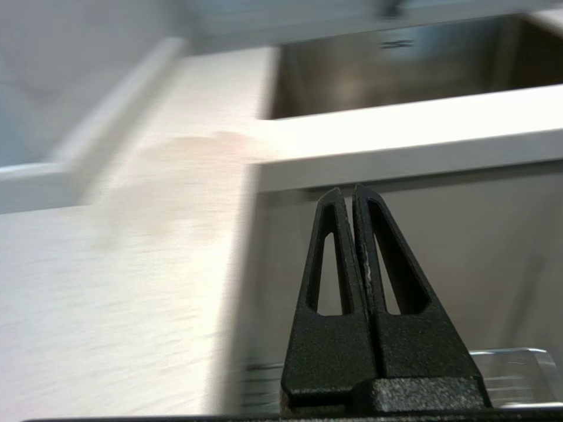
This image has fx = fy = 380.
Q1. Could you estimate how far the point at (136, 259) is from the camera?
A) 329mm B) 35mm C) 74mm D) 156mm
A1. A

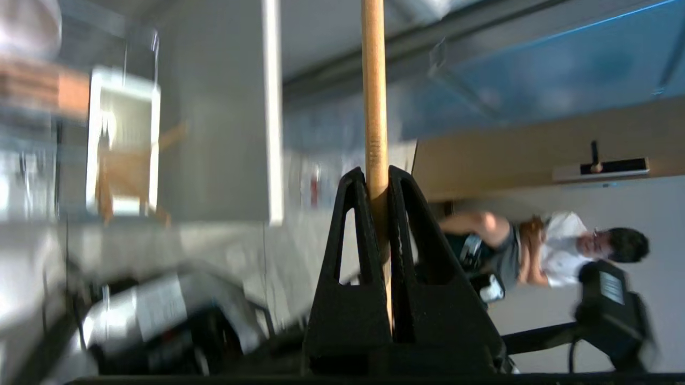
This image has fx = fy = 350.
Q2. Could you estimate how far the point at (124, 364) is from the camera?
A) 670mm B) 466mm
A2. A

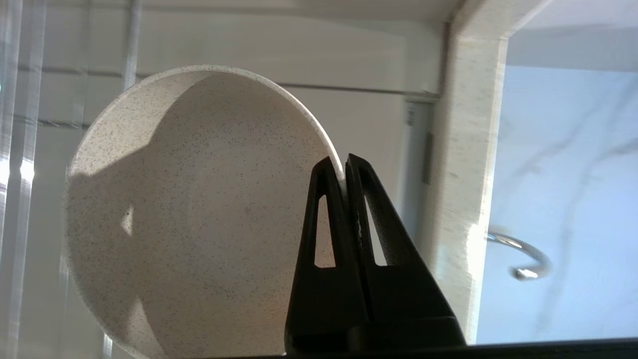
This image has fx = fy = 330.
Q3. Could you estimate how far the point at (154, 244) is from the camera?
A) 183mm B) 258mm C) 130mm D) 92mm
A3. A

